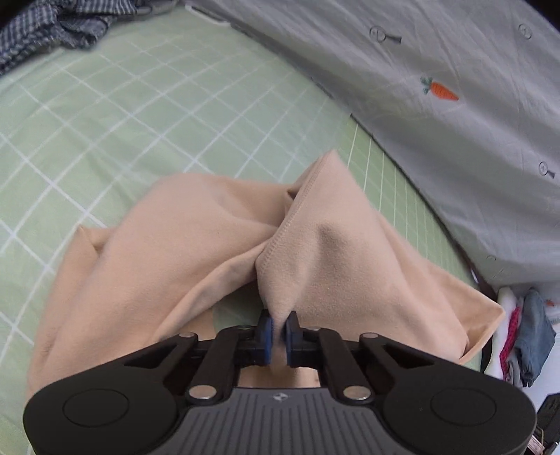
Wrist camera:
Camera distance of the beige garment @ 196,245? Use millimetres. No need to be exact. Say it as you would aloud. One hundred forty-three millimetres
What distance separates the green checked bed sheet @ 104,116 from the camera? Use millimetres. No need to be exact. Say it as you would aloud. One hundred sixty-four millimetres
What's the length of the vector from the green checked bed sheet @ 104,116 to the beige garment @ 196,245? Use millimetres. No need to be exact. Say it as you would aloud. One hundred fifty-three millimetres
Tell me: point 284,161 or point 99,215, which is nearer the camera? Point 99,215
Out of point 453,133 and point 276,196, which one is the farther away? Point 453,133
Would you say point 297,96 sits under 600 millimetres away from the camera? Yep
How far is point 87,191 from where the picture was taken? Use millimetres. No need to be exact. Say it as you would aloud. One hundred forty-five millimetres
